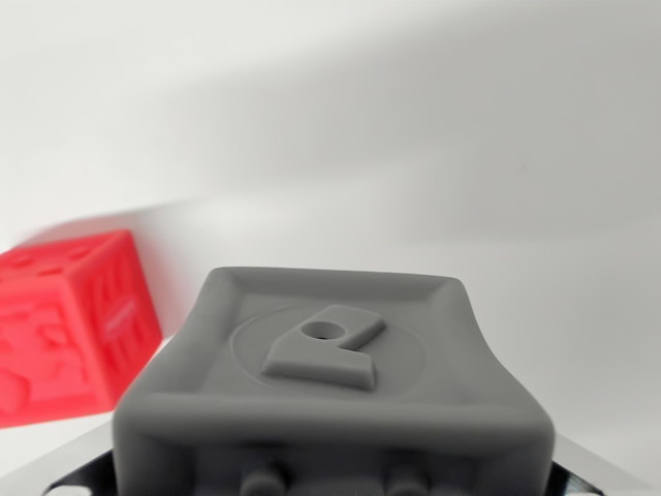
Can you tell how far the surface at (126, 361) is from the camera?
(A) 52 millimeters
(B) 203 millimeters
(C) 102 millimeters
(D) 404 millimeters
(B) 203 millimeters
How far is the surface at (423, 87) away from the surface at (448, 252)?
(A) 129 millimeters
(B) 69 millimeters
(B) 69 millimeters
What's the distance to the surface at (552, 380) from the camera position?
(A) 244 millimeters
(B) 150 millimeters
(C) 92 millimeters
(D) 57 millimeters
(A) 244 millimeters
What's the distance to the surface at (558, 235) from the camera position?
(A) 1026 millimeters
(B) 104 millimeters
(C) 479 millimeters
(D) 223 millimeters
(D) 223 millimeters
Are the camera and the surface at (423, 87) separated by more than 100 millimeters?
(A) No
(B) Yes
(B) Yes
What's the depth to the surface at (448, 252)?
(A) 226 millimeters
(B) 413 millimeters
(A) 226 millimeters
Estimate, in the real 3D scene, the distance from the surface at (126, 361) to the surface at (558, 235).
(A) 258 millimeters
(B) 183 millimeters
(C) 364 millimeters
(B) 183 millimeters
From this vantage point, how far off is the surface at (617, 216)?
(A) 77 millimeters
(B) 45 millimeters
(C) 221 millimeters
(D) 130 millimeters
(C) 221 millimeters
